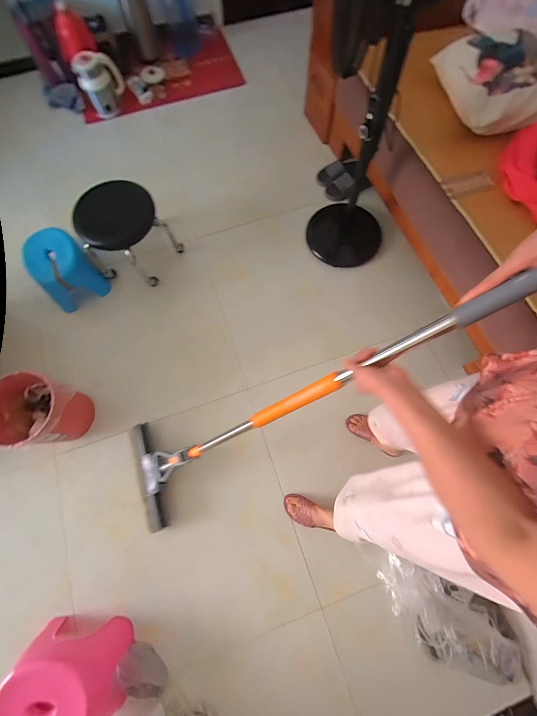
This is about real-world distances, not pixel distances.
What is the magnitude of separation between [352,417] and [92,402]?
99.7cm

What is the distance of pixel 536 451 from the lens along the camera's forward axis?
0.228 m

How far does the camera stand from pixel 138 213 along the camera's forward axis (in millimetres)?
1142

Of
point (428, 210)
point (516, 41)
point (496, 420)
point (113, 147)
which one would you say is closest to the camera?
point (496, 420)

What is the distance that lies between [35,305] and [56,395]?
437 millimetres

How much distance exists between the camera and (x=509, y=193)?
3.114 ft

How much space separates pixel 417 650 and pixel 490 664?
0.630ft

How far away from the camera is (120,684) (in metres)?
0.856

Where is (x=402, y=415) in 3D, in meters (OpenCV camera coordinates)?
(0.177, 0.077, 0.387)

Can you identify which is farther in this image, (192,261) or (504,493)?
(192,261)

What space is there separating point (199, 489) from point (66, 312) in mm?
863

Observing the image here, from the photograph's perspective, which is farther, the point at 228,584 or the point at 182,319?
the point at 182,319

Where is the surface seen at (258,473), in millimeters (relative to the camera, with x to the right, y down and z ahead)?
(-38, 421, 1067)

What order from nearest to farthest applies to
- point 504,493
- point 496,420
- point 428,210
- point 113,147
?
1. point 504,493
2. point 496,420
3. point 428,210
4. point 113,147

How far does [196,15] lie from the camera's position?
127.6 cm

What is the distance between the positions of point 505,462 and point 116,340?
124.1 centimetres

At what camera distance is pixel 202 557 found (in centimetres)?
98.0

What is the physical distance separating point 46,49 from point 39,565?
197.4 centimetres

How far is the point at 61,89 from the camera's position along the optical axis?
1.344 metres

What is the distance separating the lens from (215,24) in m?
1.376

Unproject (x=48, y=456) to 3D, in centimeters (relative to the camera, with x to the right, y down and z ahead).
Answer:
(-79.7, 35.6, 106.3)

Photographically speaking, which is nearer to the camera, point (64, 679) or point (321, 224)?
point (64, 679)

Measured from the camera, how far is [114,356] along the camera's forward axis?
3.850ft
